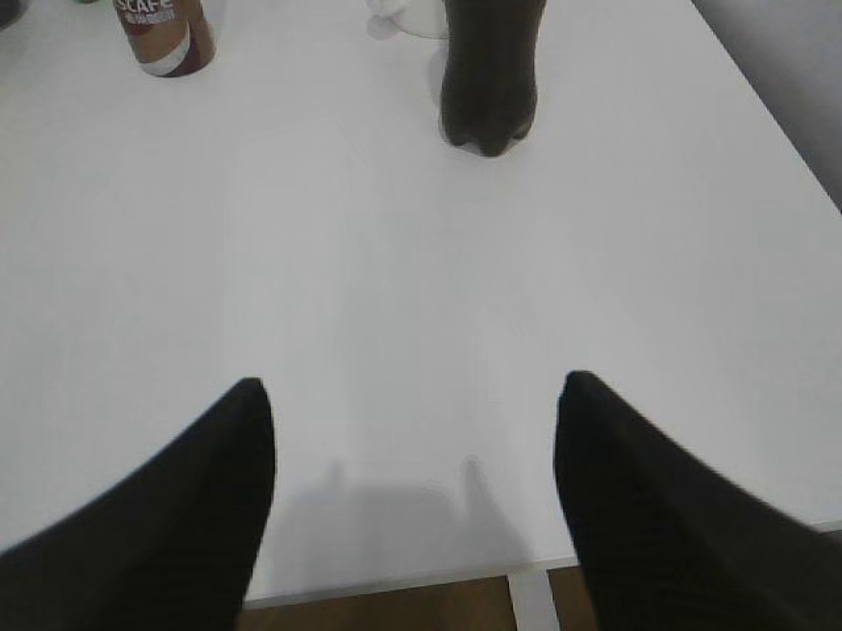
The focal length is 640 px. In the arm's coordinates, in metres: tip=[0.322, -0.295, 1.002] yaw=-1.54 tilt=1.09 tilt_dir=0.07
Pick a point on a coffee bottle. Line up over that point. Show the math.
Coffee bottle: pixel (167, 32)
Where the gripper would land: (450, 623)
Error right in the image: about -0.160 m
Error up in the image: about 0.332 m
Image right, in the arm's axes = (cos(yaw), sin(yaw)) = (cos(-1.54), sin(-1.54)) = (0.031, -1.000)
Image up, in the arm's axes = (-sin(yaw), cos(yaw)) = (1.000, 0.031)
Move = error right * image right + error up * image up = -0.160 * (0.031, -1.000) + 0.332 * (1.000, 0.031) = (0.327, 0.170) m
Target = tip + move = (0.322, -0.295) + (0.327, 0.170) = (0.649, -0.125) m
Length of the move = sqrt(0.327^2 + 0.170^2) = 0.369 m
Lined up already (within 0.02 m)? 0.369 >= 0.02, so no
